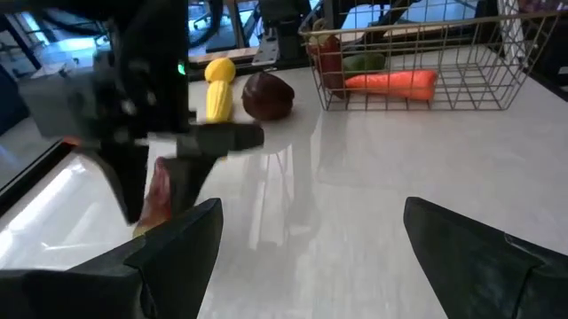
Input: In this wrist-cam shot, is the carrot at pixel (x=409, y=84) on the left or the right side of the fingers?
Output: right
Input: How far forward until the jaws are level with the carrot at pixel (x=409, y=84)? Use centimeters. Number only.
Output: 30
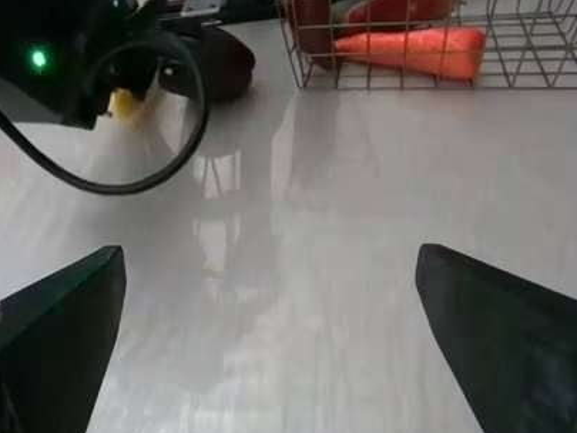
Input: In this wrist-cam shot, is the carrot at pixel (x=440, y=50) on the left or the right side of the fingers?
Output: right
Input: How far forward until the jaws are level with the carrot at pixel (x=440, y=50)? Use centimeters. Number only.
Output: 30
